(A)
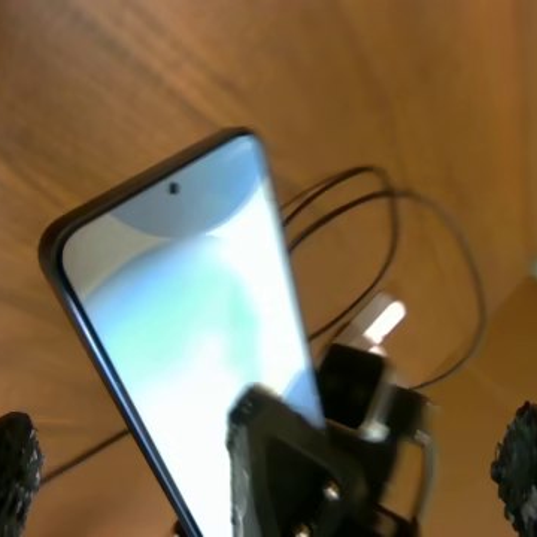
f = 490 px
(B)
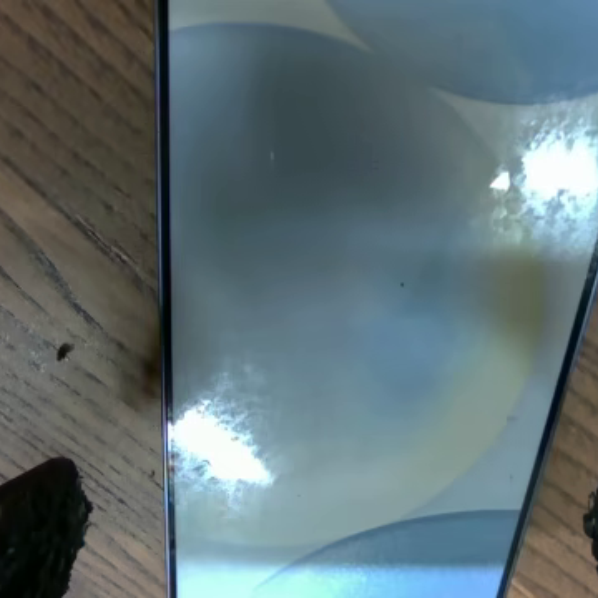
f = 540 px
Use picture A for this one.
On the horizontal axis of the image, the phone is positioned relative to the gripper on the left.
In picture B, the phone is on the right.
